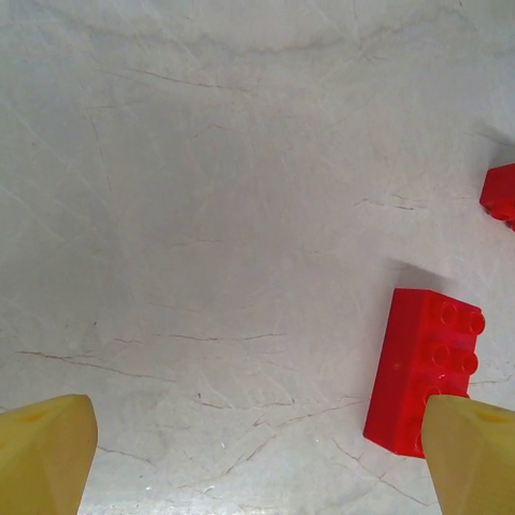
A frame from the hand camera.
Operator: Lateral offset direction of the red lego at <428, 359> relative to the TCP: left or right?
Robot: Right.
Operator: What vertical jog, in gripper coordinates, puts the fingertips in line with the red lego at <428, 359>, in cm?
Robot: 3.2 cm down.
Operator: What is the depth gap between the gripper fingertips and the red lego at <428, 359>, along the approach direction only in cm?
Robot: 5.9 cm.
